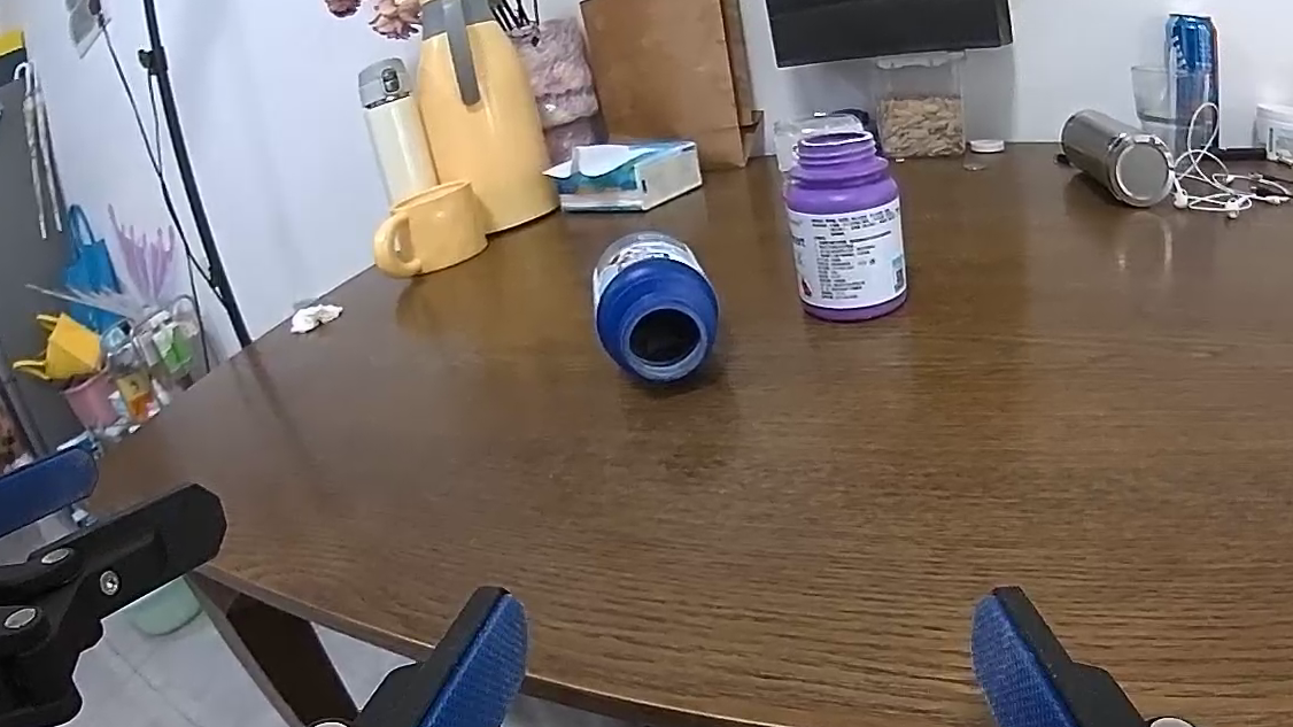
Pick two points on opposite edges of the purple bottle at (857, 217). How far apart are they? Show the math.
True size ≈ 6.4 cm
Edges: (787, 227), (901, 211)
Size in pixels = √((901 - 787)² + (227 - 211)²) = 115 px
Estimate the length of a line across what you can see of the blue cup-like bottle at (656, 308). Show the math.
True size ≈ 6.4 cm
Edges: (592, 313), (719, 304)
Size in pixels = √((719 - 592)² + (313 - 304)²) = 127 px
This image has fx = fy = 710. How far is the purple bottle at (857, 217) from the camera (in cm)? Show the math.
Depth = focal length · true size / size in pixels = 710 · 6.4 / 115 = 39.5 cm
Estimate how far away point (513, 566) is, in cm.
25.8
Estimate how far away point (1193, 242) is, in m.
0.43
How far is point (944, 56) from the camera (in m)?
0.67
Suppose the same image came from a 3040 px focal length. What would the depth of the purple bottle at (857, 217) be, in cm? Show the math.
Depth = focal length · true size / size in pixels = 3040 · 6.4 / 115 = 169.2 cm
